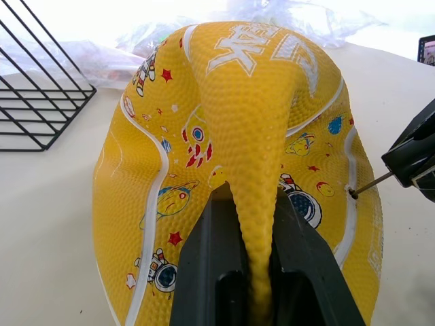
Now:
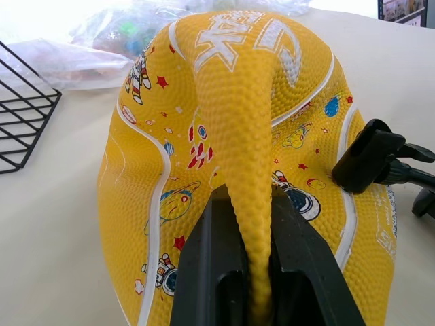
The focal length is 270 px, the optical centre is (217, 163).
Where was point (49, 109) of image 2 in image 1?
[82, 102]
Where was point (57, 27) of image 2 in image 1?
[106, 32]
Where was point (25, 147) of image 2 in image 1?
[54, 132]
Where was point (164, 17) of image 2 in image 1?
hidden
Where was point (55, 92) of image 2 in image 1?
[91, 88]
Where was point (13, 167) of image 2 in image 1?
[40, 147]
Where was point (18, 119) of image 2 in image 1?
[54, 107]
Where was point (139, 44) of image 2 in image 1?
hidden
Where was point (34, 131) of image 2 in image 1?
[65, 119]
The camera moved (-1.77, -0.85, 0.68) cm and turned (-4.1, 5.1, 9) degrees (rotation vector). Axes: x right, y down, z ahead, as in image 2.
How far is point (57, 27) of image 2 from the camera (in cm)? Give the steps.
Same point in image 1: (106, 32)
Lens distortion: small
With the camera's turn undone = (106, 32) rotated by (4.1, -5.1, -9) degrees = (49, 23)
Parallax in x = 49 - 57 = -8 px, too small to triangulate
Depth by eye ≈ 48.8 cm
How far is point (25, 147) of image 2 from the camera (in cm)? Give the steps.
Same point in image 1: (54, 132)
Lens distortion: small
With the camera's turn undone = (54, 132) rotated by (4.1, -5.1, -9) degrees = (13, 140)
Parallax in x = 13 - 25 = -12 px
Pixels from centre = 13 - 217 = -204 px
Depth = (focal length · move right - pixels from centre · move ahead) / parallax = (270 · (-1.77) - (-204) · 0.68) / (-12) = (-477.9 - (-138.72)) / (-12) = -339.18 / (-12) = 28.3 cm
